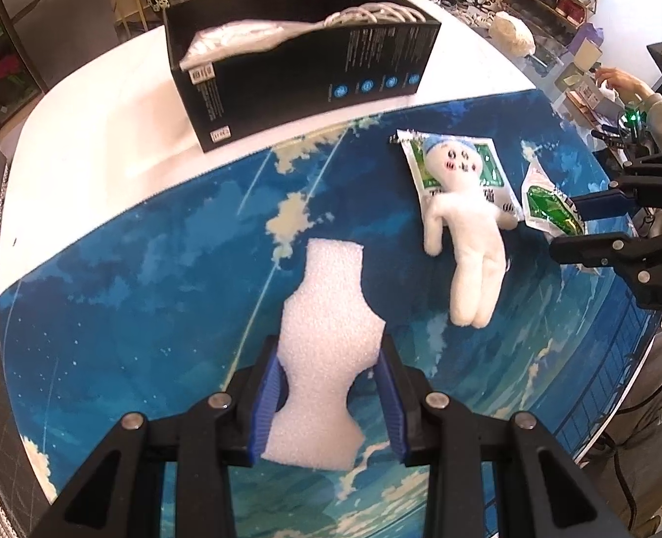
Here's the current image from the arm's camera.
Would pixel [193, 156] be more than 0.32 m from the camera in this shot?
No.
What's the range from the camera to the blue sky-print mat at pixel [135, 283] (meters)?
0.141
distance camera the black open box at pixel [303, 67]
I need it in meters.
0.139
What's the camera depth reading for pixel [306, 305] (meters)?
0.116
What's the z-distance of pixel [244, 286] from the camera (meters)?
0.146
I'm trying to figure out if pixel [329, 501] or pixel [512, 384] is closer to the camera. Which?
pixel [329, 501]
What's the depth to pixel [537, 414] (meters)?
0.136
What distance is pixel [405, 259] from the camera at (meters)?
0.159
